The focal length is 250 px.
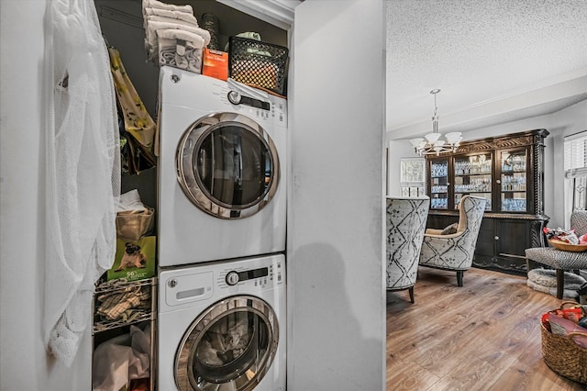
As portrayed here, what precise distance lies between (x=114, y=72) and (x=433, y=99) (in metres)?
4.08

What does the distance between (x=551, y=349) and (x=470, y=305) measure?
98cm

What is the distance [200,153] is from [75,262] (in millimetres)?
620

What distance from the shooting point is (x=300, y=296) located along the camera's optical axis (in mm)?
1228

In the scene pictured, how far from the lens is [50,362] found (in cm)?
62

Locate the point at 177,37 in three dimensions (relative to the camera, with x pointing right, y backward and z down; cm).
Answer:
(-49, -108, -67)

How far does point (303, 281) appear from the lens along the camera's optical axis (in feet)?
4.00

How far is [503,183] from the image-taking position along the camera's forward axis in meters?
3.94

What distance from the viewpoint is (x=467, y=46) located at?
251cm

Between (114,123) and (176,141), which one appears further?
(176,141)

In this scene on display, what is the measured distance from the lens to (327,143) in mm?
1135

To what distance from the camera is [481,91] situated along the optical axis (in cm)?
351

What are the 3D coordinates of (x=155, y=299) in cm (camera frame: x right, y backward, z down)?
(-56, -104, 43)

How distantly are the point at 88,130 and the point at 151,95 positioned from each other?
122cm

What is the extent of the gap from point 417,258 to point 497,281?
1.78 metres

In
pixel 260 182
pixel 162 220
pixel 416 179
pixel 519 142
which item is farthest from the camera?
pixel 416 179

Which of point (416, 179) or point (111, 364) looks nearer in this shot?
point (111, 364)

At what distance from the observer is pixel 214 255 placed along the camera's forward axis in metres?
1.13

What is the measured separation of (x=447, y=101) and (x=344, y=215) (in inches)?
151

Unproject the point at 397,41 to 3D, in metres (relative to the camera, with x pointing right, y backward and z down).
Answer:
(1.02, -2.48, -1.50)

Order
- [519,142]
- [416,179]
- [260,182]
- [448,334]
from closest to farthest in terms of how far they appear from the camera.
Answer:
[260,182]
[448,334]
[519,142]
[416,179]

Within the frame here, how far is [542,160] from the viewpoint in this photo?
3602mm

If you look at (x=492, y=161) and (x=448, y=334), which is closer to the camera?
(x=448, y=334)
